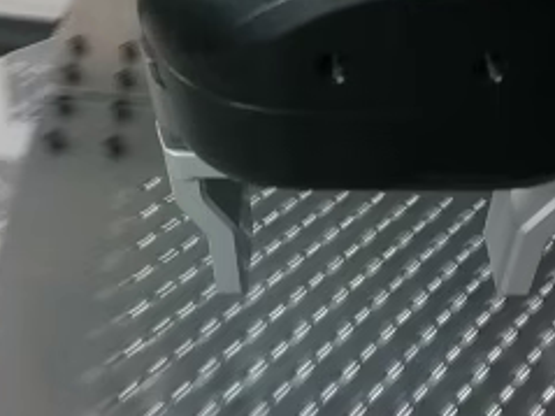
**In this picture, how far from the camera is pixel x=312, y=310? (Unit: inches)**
Its depth is about 12.6in.

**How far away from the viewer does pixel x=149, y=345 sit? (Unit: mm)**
I'd estimate 295mm.

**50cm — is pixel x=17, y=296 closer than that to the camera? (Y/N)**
Y

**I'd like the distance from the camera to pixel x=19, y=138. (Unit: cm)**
Estimated at 41.2cm.

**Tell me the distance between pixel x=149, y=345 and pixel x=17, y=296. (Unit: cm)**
approx 6.1cm

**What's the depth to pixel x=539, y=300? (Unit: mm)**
About 344mm from the camera.

